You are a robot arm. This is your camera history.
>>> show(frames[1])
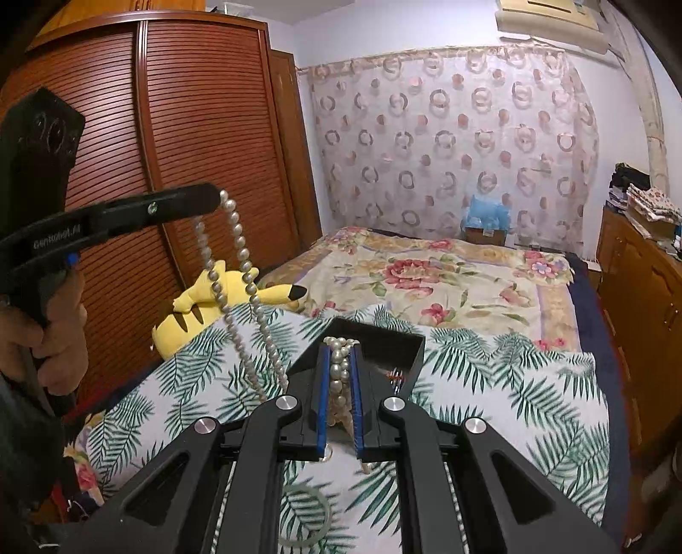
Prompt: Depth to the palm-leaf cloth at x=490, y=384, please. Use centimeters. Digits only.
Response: 28.0

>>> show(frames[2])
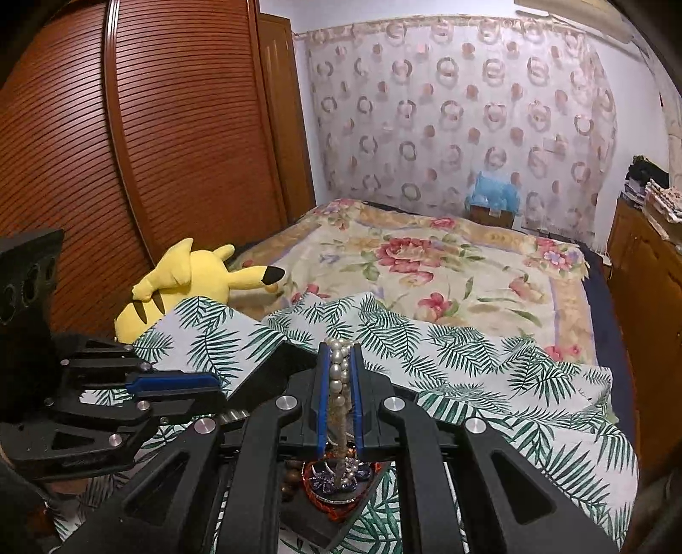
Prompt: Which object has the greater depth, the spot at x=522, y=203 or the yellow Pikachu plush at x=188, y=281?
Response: spot at x=522, y=203

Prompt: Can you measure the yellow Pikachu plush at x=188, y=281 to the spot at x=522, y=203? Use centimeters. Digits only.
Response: 194.4

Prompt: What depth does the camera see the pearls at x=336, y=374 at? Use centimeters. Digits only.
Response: 12.1

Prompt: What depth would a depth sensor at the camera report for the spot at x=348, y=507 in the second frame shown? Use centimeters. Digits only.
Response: 14.2

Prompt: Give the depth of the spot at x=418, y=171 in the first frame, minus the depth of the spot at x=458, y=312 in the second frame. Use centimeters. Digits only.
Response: 114.2

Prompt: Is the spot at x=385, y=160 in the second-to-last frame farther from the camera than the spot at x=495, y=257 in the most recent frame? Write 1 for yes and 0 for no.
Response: 1

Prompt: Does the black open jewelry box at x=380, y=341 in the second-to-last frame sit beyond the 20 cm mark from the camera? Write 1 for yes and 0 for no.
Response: 1

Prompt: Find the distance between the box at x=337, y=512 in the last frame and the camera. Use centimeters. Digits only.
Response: 14.2

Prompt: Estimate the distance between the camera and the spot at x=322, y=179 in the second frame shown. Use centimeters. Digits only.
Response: 222.2

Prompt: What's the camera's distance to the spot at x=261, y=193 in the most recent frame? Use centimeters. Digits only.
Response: 116.5

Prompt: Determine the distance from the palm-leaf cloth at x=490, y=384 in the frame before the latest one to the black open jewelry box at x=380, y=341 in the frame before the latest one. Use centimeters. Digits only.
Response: 16.1

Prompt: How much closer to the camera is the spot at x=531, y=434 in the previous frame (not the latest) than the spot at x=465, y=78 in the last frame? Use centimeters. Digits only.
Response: 95.5

